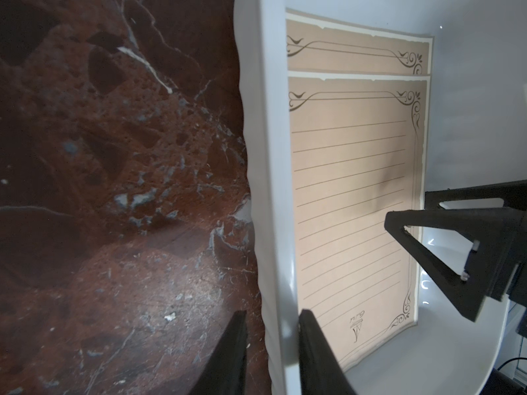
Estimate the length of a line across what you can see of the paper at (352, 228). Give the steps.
Actual size ~ 24.8 cm
Opposite edges: (346, 368), (359, 74)
Apparent size = sqrt((359 - 346)**2 + (368 - 74)**2) = 294 px
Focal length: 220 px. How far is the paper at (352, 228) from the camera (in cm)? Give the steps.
Depth = focal length * actual size / apparent size = 220 * 24.8 / 294 = 18.6 cm
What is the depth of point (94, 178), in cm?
10.8
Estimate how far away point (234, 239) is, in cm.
14.7
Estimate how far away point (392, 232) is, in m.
0.181
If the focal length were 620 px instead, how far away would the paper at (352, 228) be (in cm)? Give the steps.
Depth = focal length * actual size / apparent size = 620 * 24.8 / 294 = 52.3 cm
